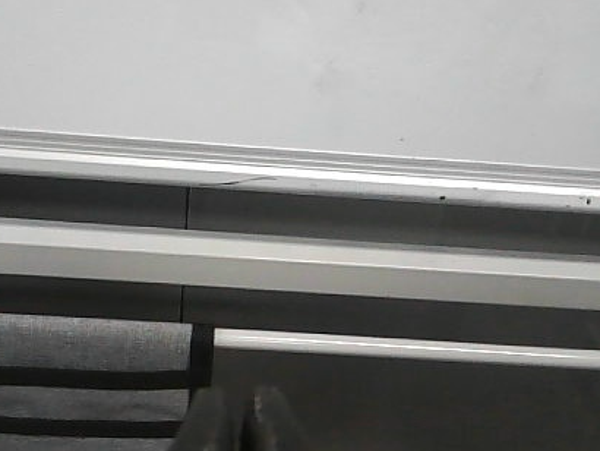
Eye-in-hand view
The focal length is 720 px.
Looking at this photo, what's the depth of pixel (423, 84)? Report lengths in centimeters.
It's about 29.0 cm away.
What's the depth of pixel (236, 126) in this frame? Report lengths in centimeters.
The depth is 29.5 cm.
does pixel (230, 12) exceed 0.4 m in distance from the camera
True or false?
False.
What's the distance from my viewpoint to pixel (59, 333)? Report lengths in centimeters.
Estimated at 35.5 cm.
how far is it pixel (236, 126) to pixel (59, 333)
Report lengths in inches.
Around 5.8 in.
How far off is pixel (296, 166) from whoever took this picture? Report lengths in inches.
Estimated at 12.0 in.
